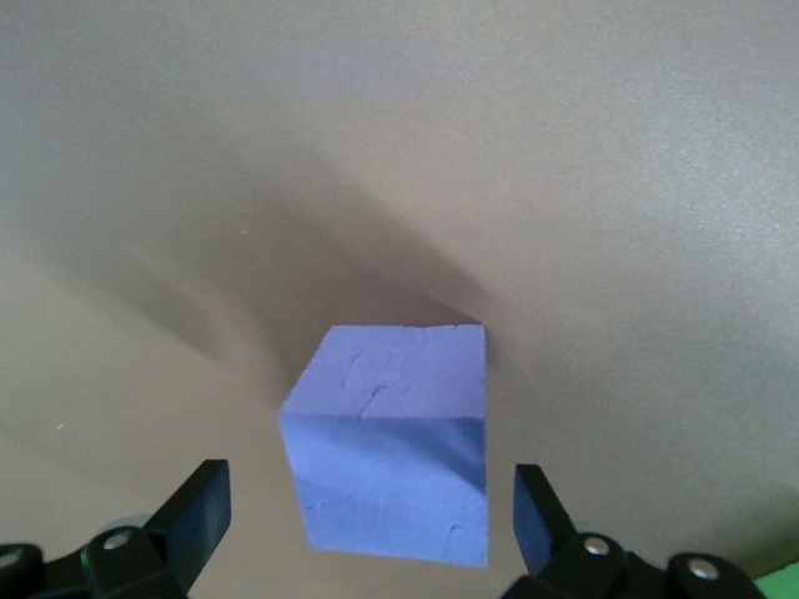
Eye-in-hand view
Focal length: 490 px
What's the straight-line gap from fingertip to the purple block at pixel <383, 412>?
Approximately 4.1 centimeters.

